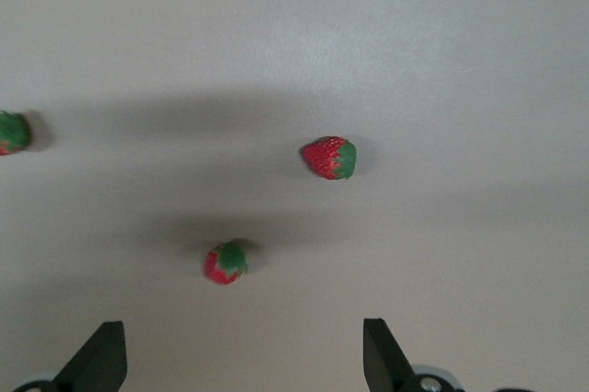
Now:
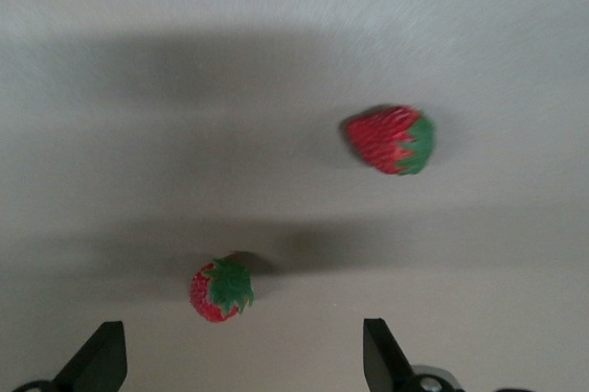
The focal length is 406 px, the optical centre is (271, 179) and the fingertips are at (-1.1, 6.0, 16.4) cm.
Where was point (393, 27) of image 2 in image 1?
[329, 89]
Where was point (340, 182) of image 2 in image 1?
[301, 186]
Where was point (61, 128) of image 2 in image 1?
[117, 158]
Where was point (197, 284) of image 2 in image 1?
[209, 258]
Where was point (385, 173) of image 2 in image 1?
[327, 178]
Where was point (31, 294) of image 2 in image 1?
[92, 274]
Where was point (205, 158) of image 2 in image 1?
[211, 174]
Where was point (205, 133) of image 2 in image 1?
[211, 158]
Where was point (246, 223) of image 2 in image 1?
[241, 217]
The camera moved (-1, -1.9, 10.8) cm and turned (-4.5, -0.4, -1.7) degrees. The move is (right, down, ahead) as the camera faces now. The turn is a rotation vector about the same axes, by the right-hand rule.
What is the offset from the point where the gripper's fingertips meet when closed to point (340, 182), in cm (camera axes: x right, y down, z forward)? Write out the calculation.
Match in image 1: (301, 186)
Lens distortion: small
Without the rotation = (301, 186) rotated by (4.5, 0.4, 1.7) degrees = (304, 155)
Parallax in x = 304 − 340 = -36 px
Pixels from centre = 304 − 271 = 33 px
Depth = (focal length × move right − pixels from centre × move ahead) ÷ parallax = (406 × (-1) − 33 × 10.8) ÷ (-36) = (-406 − 356.4) ÷ (-36) = -762.4 ÷ (-36) = 21.2 cm
Right of the camera = (x − centre x) × depth ÷ focal length = (340 − 271) × 21.2 ÷ 406 = 3.6 cm
Down from the camera = (y − centre y) × depth ÷ focal length = (182 − 179) × 21.2 ÷ 406 = 0.2 cm
From the fingertips = (right, down, depth) − fingertips = (3.6, 0.2, 21.2) − (-1.1, 6.0, 16.4) = (4.7, -5.8, 4.8) cm
Between the fingers? no
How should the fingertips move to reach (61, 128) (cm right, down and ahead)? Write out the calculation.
Match in image 1: (117, 158)
Lens distortion: small
Without the rotation = (117, 158) rotated by (4.5, 0.4, 1.7) degrees = (120, 121)
Parallax in x = 120 − 61 = 59 px
Pixels from centre = 120 − 271 = -151 px
Depth = (focal length × move right − pixels from centre × move ahead) ÷ parallax = (406 × (-1) − (-151) × 10.8) ÷ 59 = (-406 − (-1630.8)) ÷ 59 = 1224.8 ÷ 59 = 20.8 cm
Right of the camera = (x − centre x) × depth ÷ focal length = (61 − 271) × 20.8 ÷ 406 = -10.8 cm
Down from the camera = (y − centre y) × depth ÷ focal length = (128 − 179) × 20.8 ÷ 406 = -2.6 cm
From the fingertips = (right, down, depth) − fingertips = (-10.8, -2.6, 20.8) − (-1.1, 6.0, 16.4) = (-9.7, -8.6, 4.4) cm
Between the fingers? no
